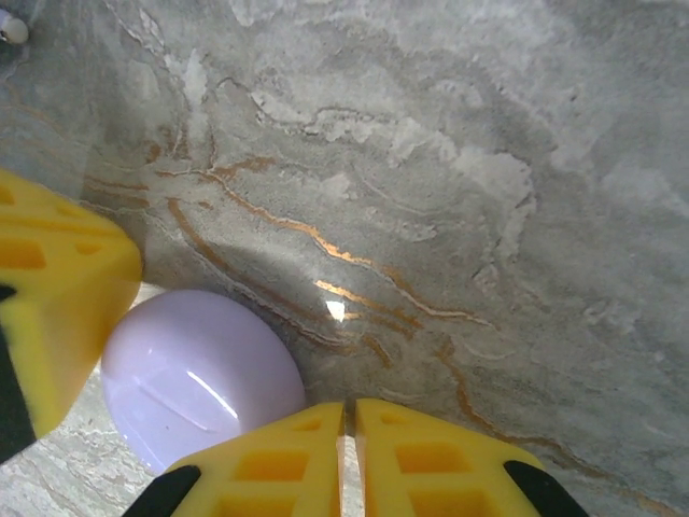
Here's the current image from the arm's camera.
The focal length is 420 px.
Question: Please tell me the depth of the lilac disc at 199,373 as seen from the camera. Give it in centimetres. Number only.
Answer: 8.1

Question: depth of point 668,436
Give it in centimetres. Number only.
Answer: 7.0

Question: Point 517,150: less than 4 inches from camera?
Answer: Yep.

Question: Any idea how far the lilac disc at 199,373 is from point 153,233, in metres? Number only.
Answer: 0.039

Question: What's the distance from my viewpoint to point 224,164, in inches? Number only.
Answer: 3.4

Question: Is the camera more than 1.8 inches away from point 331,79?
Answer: Yep.

